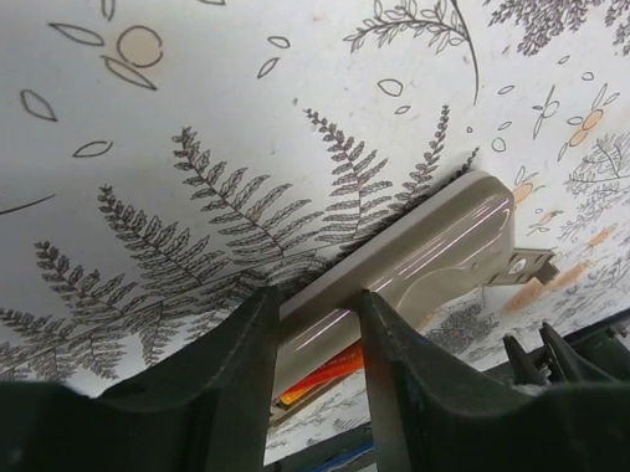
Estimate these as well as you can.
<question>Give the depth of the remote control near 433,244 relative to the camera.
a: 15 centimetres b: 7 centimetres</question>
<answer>a: 15 centimetres</answer>
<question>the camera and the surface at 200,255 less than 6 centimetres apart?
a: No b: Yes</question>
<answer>a: No</answer>
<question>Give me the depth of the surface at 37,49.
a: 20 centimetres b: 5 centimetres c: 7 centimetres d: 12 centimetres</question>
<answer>c: 7 centimetres</answer>
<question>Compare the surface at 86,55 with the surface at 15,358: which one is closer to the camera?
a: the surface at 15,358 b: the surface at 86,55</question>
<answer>b: the surface at 86,55</answer>
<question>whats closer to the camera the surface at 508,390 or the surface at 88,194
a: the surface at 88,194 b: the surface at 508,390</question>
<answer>b: the surface at 508,390</answer>
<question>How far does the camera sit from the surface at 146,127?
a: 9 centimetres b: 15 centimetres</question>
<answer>a: 9 centimetres</answer>
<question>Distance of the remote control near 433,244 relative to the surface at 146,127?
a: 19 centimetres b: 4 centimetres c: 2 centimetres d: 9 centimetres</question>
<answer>d: 9 centimetres</answer>
